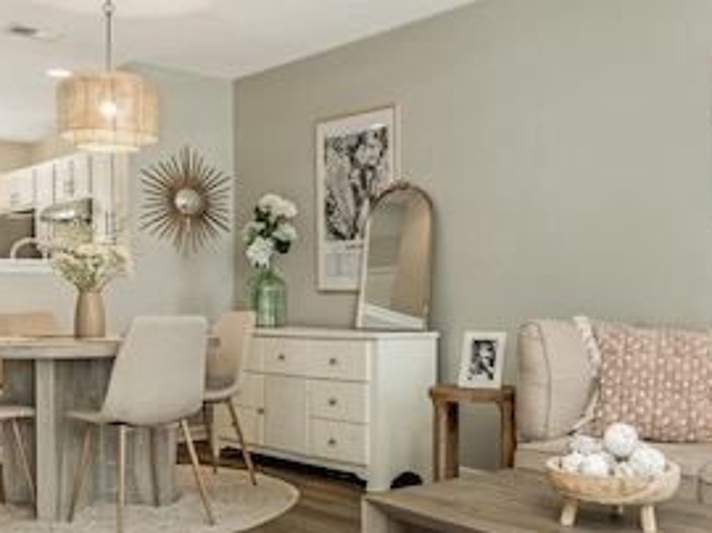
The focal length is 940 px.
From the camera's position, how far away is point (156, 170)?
596 centimetres

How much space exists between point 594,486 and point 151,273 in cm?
440

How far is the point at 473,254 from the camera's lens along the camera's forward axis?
4.69 meters

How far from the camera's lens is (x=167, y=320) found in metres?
3.69

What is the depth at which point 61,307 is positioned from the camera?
18.9 feet

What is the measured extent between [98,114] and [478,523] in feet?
9.55

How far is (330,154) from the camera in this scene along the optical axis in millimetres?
5514

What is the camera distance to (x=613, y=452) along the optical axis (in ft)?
6.70

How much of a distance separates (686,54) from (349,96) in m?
2.11

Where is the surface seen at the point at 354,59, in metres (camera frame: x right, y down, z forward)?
(-0.01, -1.17, 5.40)

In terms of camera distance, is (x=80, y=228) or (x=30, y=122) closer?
(x=80, y=228)

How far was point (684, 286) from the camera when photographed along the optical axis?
12.5 ft

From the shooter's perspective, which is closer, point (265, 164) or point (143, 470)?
point (143, 470)

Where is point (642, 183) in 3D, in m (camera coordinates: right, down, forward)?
(1.21, -0.35, 3.98)

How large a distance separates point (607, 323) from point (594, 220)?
0.53 m

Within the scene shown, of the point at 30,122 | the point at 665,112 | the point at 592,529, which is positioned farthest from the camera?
the point at 30,122

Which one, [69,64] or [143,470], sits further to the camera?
[69,64]

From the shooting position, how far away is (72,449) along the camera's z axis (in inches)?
158

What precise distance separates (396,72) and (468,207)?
0.92 m

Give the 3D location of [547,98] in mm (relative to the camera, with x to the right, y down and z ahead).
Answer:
(883, -769, 4362)

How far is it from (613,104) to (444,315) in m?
1.37

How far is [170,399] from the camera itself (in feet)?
12.5

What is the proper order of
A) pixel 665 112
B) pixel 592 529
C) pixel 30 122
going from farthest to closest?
pixel 30 122 → pixel 665 112 → pixel 592 529
